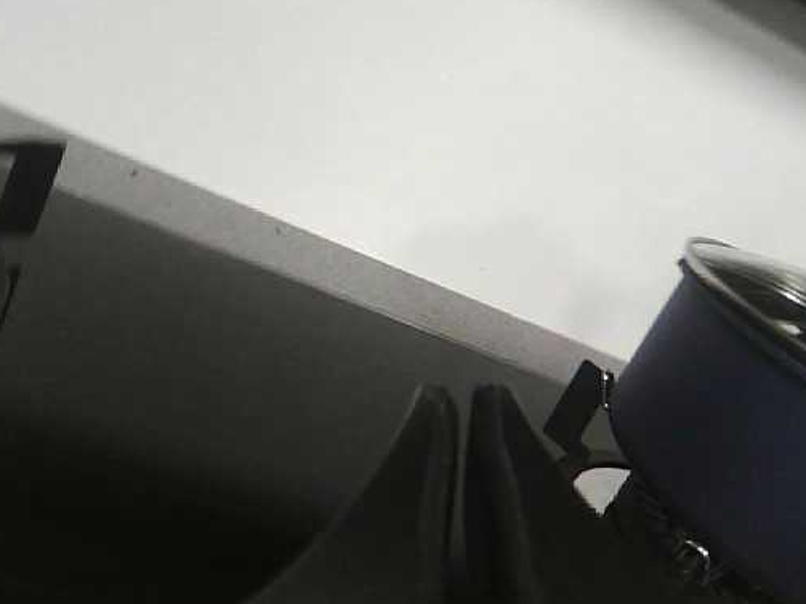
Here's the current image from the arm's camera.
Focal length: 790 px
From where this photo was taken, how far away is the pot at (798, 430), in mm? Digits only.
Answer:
287
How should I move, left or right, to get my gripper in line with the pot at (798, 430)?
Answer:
right
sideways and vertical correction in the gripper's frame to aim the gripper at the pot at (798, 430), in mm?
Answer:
122 right / 100 down
